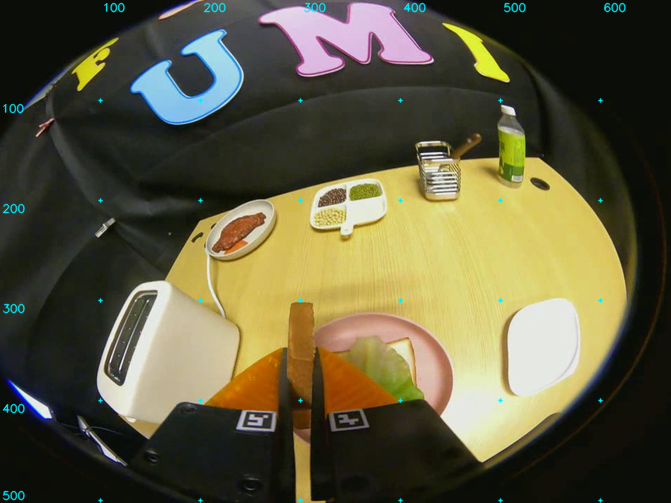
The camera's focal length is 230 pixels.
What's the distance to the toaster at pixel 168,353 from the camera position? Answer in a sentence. The depth is 174 millimeters.
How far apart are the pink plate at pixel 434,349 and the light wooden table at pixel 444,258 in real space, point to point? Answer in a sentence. It comes to 163 millimeters.
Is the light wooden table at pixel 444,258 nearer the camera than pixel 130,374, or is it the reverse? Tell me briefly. Looks like pixel 130,374.
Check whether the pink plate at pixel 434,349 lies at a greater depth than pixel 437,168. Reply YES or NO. NO
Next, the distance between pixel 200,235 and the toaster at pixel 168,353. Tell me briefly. Straight line: 560 millimeters.
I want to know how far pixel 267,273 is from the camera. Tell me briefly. Somewhere near 411 millimeters.
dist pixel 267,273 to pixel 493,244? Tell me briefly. 404 millimeters
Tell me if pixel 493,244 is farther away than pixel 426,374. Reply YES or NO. YES
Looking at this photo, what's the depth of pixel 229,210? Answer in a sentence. That's 676 millimeters.
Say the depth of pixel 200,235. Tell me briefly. About 639 millimeters from the camera.
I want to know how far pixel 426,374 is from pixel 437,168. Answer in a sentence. That's roughly 377 millimeters.
